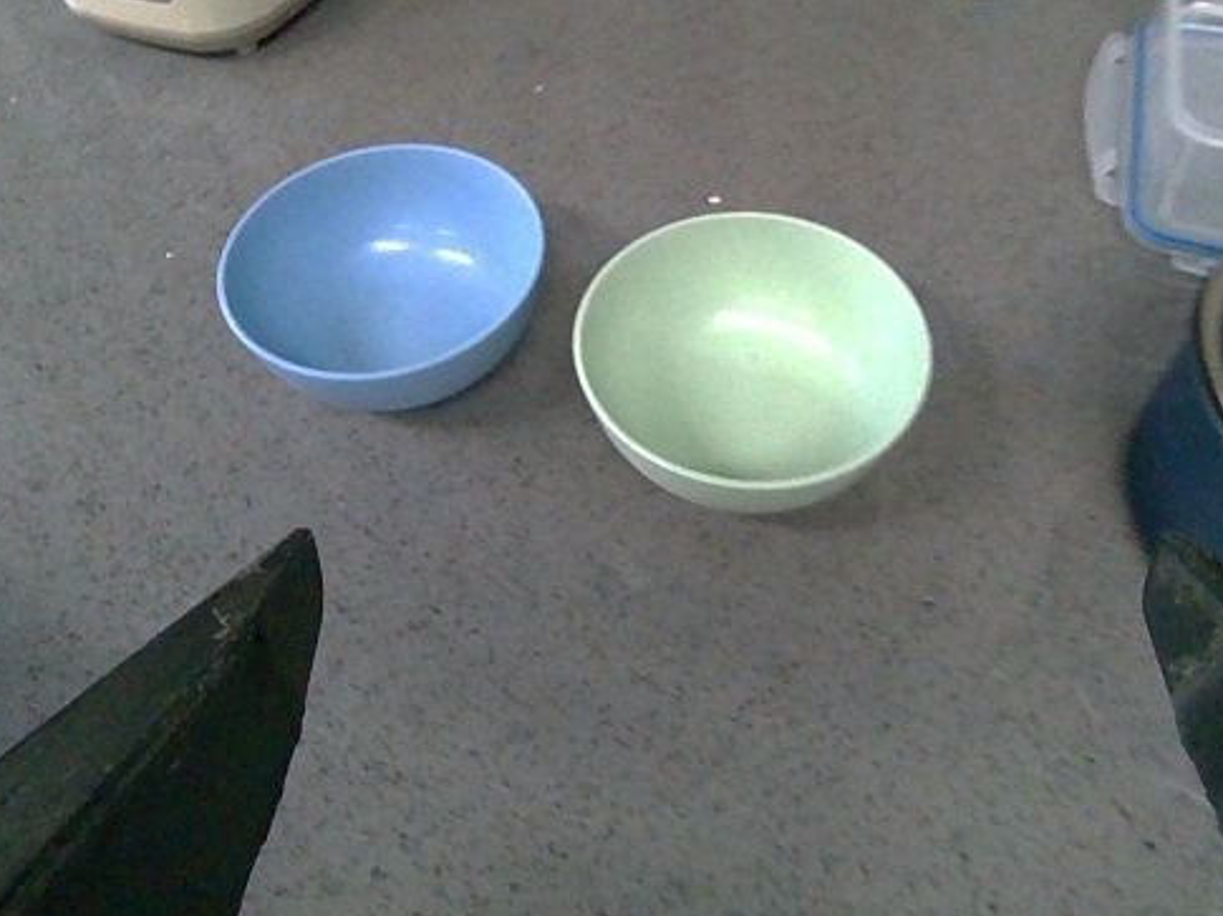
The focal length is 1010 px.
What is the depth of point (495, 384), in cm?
44.0
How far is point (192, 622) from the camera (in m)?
0.083
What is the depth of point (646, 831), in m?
0.319
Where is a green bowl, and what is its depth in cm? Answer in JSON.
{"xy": [750, 346], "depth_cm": 43.8}
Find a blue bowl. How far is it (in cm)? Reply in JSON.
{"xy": [382, 276], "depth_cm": 46.4}
